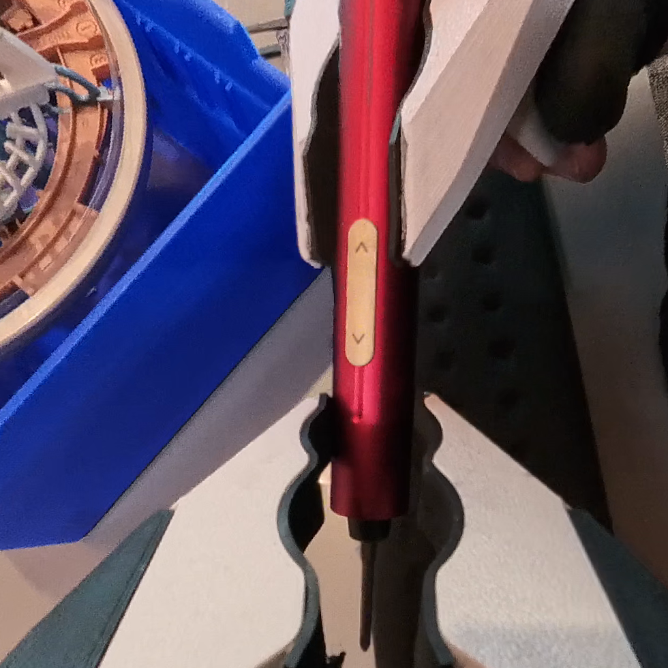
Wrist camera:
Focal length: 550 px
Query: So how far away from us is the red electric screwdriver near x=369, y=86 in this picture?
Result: 0.130 m from the camera.
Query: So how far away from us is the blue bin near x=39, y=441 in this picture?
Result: 0.191 m from the camera.
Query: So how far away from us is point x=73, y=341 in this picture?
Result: 0.177 m from the camera.
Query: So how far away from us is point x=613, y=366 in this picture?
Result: 0.237 m from the camera.
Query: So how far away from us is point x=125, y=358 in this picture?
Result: 0.202 m from the camera.
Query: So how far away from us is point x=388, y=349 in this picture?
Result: 0.126 m from the camera.
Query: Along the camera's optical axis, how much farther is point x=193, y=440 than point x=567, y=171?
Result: Looks like 0.095 m.
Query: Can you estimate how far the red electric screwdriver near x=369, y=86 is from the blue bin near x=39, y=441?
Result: Looks like 0.152 m.
